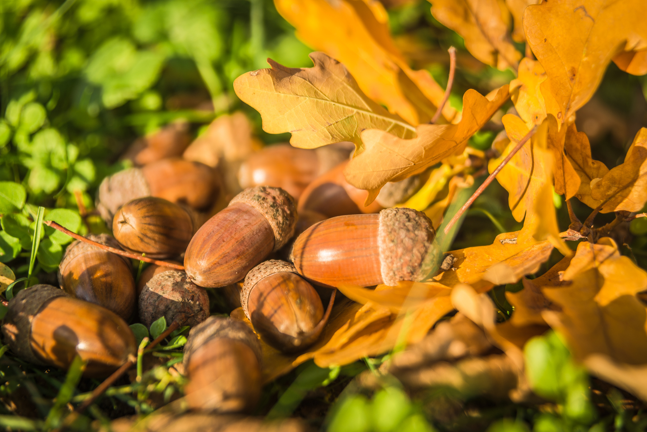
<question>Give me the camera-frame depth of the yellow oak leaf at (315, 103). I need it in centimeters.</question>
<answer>Around 10.7 cm</answer>
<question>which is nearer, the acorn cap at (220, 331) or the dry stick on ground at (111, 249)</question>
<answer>The acorn cap</answer>
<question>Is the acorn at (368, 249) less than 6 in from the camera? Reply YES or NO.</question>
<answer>YES</answer>
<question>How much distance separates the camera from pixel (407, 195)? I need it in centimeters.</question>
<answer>Around 13.1 cm</answer>
